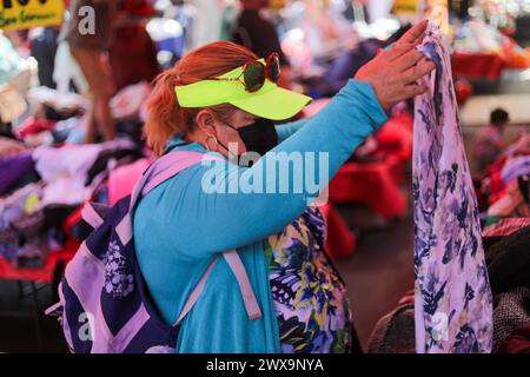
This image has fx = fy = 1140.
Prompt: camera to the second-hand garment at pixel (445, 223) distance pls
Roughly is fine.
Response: Looks like 2.2m.

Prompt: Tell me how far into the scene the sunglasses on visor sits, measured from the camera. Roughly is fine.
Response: Looks like 2.2m.

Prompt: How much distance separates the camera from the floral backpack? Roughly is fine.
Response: Roughly 2.2m.

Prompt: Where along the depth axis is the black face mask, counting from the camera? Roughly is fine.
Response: That's 2.3m.

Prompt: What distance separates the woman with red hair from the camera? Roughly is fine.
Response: Looks like 2.1m.

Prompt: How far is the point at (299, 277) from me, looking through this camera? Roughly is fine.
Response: It's about 2.3m away.

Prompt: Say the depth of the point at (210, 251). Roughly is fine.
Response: About 2.1m.

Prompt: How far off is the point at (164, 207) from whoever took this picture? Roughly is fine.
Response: It's roughly 2.1m from the lens.

